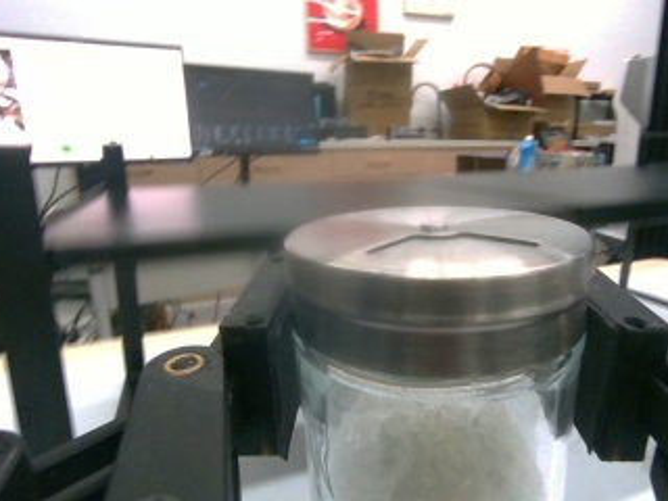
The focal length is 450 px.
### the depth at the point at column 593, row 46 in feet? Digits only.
11.8

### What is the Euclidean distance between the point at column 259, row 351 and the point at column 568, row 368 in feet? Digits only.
0.2

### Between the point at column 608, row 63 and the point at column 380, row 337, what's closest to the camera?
point at column 380, row 337

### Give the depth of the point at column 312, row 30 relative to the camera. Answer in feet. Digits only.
9.9

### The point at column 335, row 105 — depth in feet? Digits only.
10.3

